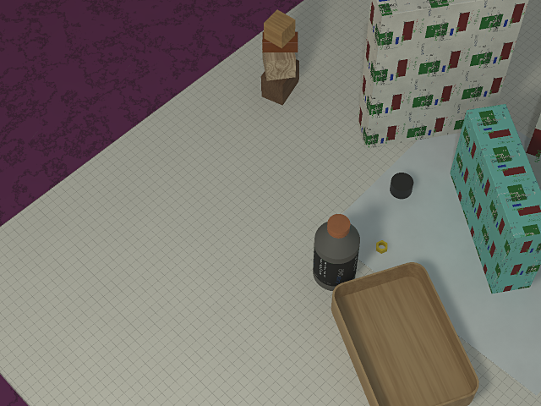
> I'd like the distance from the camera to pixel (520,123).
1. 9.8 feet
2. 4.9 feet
2
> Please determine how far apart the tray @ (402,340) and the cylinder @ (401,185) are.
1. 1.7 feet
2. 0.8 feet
2
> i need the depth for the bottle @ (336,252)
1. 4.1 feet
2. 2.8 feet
1
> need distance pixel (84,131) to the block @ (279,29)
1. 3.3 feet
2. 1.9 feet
1
